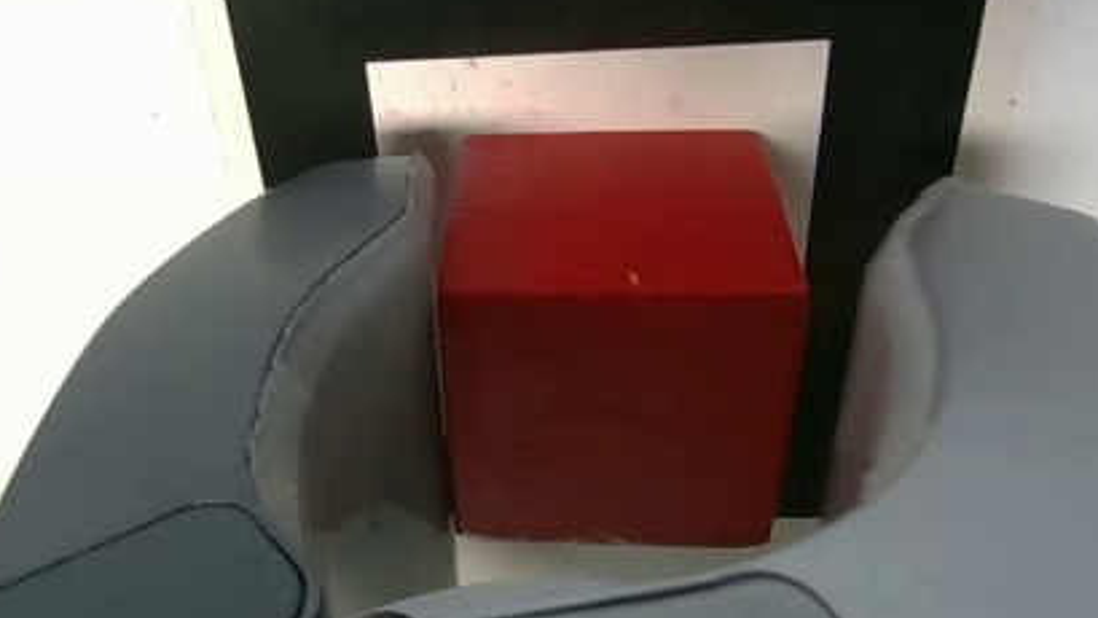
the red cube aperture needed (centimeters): 4.0
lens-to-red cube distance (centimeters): 11.5
